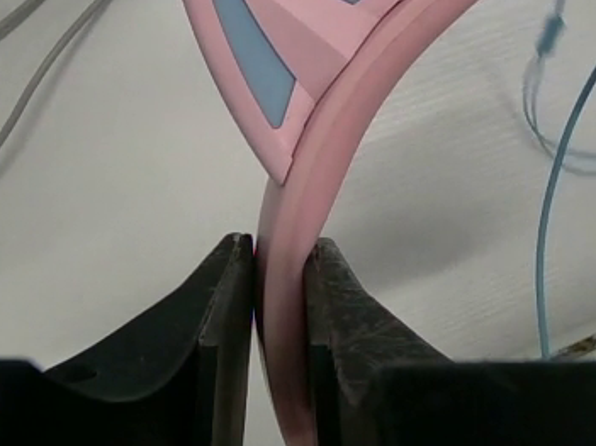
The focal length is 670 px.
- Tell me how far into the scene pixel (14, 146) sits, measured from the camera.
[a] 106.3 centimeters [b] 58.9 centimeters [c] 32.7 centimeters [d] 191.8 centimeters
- [c]
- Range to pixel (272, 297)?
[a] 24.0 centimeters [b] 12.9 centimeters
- [b]
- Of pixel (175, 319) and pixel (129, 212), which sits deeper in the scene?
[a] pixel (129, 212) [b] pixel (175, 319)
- [a]
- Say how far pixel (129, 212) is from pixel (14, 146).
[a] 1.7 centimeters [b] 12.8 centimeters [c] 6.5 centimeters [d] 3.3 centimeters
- [c]
